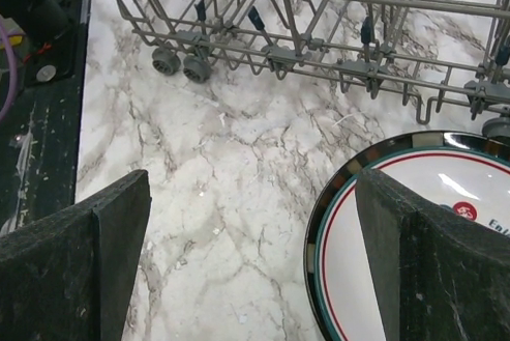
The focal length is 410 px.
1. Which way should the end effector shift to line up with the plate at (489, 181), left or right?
right
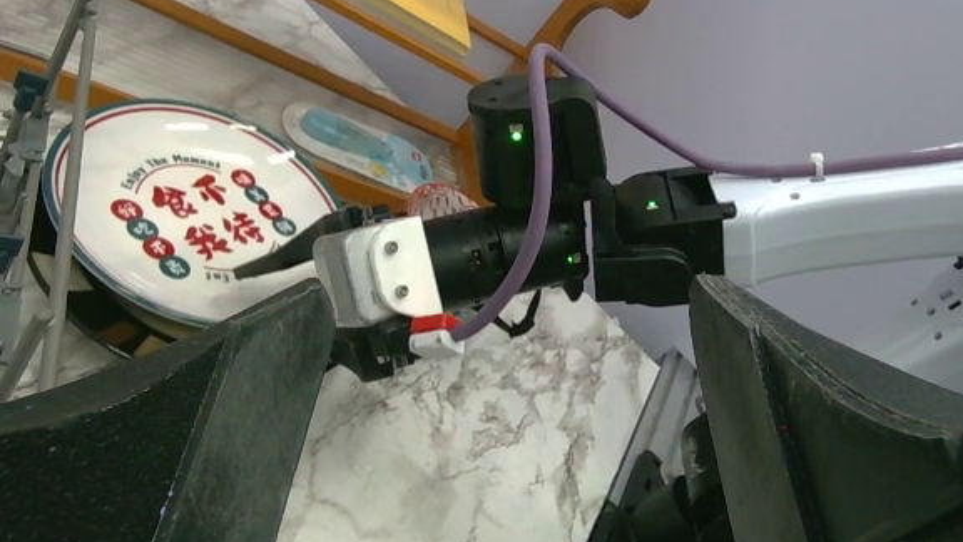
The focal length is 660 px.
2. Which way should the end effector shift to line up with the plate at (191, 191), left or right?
left
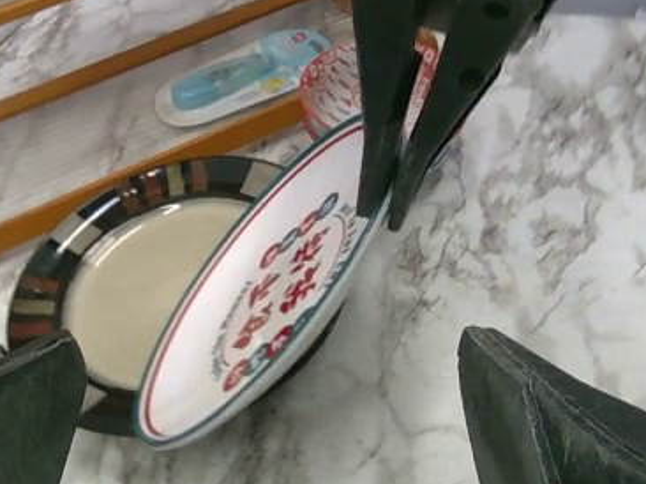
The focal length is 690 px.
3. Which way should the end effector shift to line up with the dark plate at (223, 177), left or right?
left
